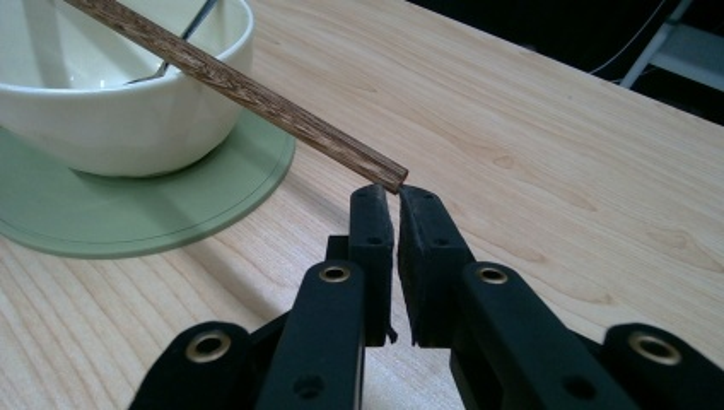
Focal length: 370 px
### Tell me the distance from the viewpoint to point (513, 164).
From where the picture was taken, point (513, 164) is about 23.3 centimetres away.

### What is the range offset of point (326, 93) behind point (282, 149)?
The front-to-back separation from point (282, 149) back to point (326, 93) is 5.3 centimetres.

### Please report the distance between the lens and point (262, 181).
The photo places point (262, 181) at a depth of 19.3 centimetres.

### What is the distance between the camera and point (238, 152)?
Point (238, 152) appears at a camera distance of 20.5 centimetres.

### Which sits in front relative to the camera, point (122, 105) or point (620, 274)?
Looking at point (122, 105) and point (620, 274), what sits nearer the lens is point (122, 105).

